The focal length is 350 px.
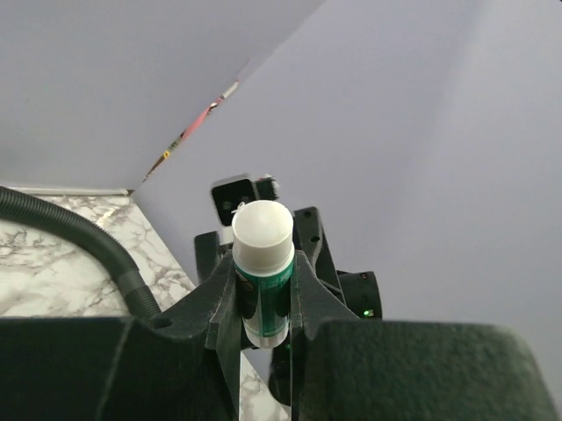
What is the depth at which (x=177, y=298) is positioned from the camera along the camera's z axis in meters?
0.751

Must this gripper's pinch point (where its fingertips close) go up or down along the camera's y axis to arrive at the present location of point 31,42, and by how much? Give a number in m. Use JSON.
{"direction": "up", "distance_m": 0.240}

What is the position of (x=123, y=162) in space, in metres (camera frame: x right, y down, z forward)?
(-0.370, -0.120, 0.789)

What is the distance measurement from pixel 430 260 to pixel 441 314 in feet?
0.368

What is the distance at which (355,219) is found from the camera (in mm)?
754

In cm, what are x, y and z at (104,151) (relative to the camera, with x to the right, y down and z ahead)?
(-37.4, -13.2, 71.0)

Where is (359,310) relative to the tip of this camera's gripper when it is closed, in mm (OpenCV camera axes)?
(80, 74, 186)

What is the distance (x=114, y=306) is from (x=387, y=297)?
0.537m

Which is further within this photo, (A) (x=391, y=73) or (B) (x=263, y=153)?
(B) (x=263, y=153)

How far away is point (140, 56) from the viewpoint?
0.577 metres

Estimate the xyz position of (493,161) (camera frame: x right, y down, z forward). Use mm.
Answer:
(410, -104, 669)

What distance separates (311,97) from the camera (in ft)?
2.536

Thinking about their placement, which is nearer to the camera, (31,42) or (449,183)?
(31,42)

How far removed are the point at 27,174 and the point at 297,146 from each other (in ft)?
1.731

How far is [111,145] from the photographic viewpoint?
0.710m

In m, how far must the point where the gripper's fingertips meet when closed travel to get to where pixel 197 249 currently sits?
0.152

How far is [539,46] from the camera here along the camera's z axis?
637 millimetres

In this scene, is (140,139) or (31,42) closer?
(31,42)

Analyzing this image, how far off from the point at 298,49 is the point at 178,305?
80.2 centimetres

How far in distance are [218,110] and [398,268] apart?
0.560 m

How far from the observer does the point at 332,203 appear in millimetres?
769

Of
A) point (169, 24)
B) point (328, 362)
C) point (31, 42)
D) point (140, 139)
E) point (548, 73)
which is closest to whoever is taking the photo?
point (328, 362)

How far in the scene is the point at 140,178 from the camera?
0.901 metres

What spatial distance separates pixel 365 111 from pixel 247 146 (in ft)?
0.929

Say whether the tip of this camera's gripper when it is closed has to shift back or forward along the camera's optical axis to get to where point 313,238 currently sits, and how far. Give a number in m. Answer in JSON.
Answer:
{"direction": "forward", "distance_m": 0.123}

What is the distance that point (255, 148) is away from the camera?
81.8 centimetres

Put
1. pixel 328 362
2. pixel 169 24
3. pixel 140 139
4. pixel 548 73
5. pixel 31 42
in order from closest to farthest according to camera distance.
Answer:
1. pixel 328 362
2. pixel 31 42
3. pixel 169 24
4. pixel 548 73
5. pixel 140 139
